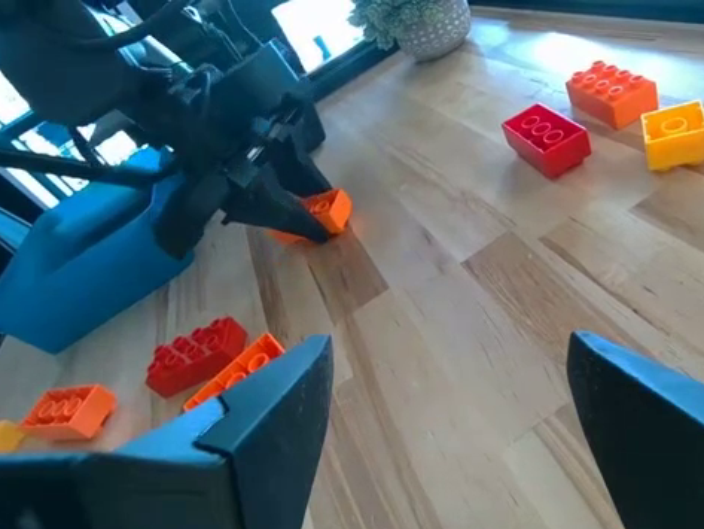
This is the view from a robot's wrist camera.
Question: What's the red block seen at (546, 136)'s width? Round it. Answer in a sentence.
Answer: The red block seen at (546, 136) has a width of 0.04 metres.

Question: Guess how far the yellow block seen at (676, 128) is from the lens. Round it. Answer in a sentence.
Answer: In camera coordinates, the yellow block seen at (676, 128) has a depth of 0.27 metres.

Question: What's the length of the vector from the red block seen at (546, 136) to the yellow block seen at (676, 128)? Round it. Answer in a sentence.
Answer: The real-world distance between the red block seen at (546, 136) and the yellow block seen at (676, 128) is approximately 0.08 metres.

